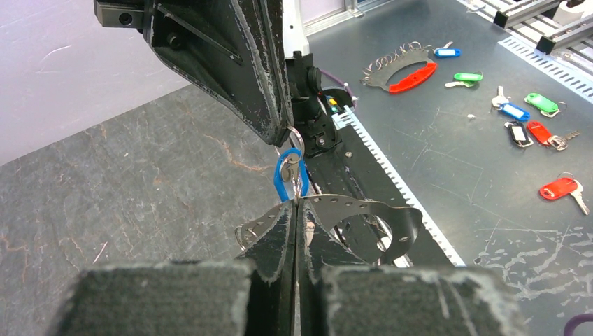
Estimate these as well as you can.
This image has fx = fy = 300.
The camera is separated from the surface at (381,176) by 19.1 inches.
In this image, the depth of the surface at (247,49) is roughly 4.9 inches.
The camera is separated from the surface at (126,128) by 27.3 inches.
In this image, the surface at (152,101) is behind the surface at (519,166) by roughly 11.3 inches.
